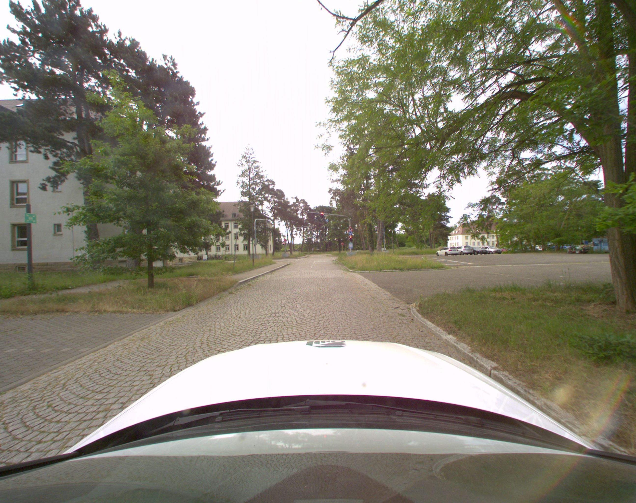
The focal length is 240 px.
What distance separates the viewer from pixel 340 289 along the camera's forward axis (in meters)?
9.11

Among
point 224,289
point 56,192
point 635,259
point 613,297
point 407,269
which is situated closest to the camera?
point 635,259

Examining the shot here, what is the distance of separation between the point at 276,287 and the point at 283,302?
2.95m

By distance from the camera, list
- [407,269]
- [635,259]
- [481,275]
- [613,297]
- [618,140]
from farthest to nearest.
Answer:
[407,269]
[481,275]
[613,297]
[635,259]
[618,140]

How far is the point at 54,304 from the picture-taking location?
6.74 m

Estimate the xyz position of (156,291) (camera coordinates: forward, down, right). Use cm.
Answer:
(876, 152, -611)

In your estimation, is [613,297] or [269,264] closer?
[613,297]

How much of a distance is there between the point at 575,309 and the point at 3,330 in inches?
462

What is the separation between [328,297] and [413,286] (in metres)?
3.94

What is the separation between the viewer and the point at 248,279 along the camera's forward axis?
42.5 ft

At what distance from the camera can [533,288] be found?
6887 mm

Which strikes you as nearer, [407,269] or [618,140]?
[618,140]

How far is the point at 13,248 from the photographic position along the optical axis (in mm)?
19211

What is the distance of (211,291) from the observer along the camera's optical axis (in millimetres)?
8898

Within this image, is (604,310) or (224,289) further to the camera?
(224,289)

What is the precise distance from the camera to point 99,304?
6.95m

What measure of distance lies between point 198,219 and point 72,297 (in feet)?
14.5

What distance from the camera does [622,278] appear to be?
4.23 m

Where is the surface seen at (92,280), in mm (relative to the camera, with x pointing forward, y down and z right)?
(12046, 1498, -11663)

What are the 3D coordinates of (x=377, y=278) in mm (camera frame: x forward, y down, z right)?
(12105, 1432, 2825)

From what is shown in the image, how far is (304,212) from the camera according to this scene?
252 ft

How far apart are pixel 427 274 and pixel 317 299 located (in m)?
8.05

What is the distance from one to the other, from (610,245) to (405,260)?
14.1 metres
